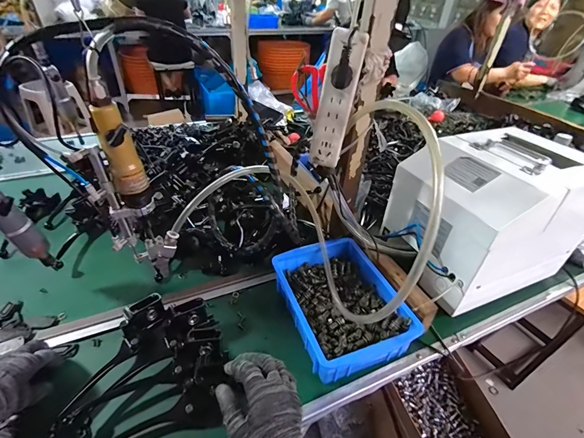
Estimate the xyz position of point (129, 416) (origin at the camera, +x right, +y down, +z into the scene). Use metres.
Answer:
(-0.235, 0.286, 0.456)

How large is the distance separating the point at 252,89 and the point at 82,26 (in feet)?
2.795

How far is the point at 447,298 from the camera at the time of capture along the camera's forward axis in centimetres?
58.2

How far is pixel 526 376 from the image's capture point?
1.163m

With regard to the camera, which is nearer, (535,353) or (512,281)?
(512,281)

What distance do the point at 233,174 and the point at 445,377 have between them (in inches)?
34.74

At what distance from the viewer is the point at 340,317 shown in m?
0.536

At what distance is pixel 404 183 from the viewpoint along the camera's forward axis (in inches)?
24.33

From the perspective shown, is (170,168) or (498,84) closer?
(170,168)

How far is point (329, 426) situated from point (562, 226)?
0.908m

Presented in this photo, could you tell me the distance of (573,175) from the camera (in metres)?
0.524

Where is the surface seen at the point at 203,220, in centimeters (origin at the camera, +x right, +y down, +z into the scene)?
(-20.3, 0.4, 72.4)

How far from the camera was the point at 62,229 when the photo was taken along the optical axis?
0.770m

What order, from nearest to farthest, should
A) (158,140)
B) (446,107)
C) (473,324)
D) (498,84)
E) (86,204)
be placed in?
(473,324) → (86,204) → (158,140) → (446,107) → (498,84)

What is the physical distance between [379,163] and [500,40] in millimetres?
950

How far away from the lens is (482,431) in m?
0.857

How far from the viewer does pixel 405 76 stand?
2.159m

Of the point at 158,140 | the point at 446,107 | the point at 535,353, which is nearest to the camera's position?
the point at 158,140

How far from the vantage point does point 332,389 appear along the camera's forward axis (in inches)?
19.32

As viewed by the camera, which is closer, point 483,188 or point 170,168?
point 483,188

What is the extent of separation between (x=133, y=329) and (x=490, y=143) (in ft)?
2.364

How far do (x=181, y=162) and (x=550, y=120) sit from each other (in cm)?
147.8

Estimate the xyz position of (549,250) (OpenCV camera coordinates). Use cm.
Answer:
(48.7, 6.0, 59.4)
